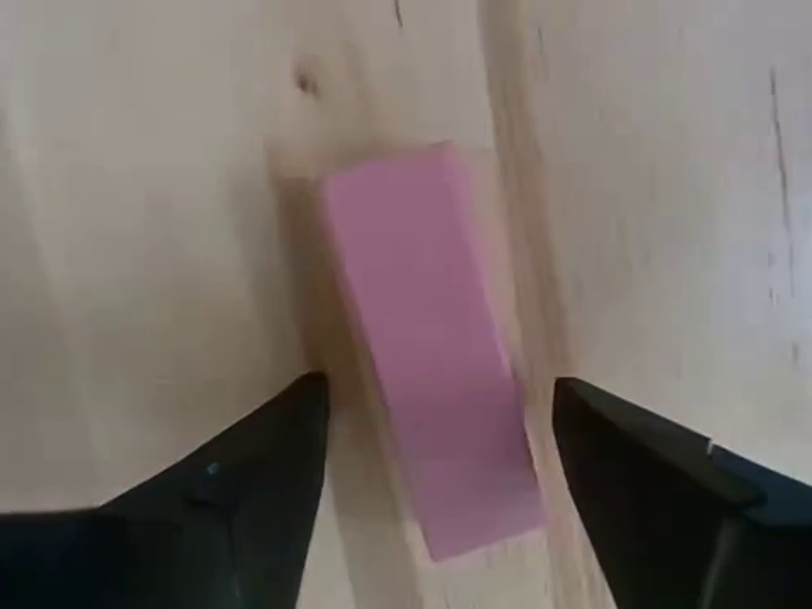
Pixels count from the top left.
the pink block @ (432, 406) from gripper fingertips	1.6 cm.
